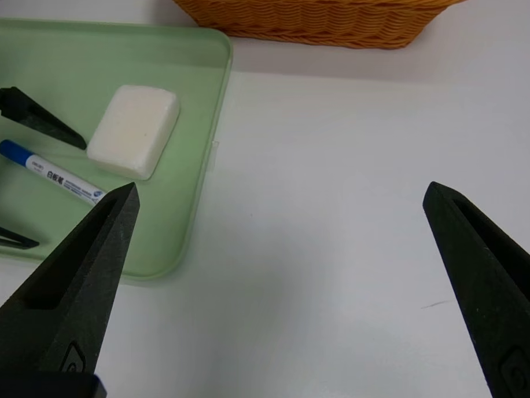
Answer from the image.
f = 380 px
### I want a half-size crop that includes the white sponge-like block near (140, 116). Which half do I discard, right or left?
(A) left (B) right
B

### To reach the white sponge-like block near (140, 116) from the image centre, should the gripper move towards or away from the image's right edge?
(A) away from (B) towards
A

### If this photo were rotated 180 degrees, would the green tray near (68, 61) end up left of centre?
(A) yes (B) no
B

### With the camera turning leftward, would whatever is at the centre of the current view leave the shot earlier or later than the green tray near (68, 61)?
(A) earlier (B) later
A

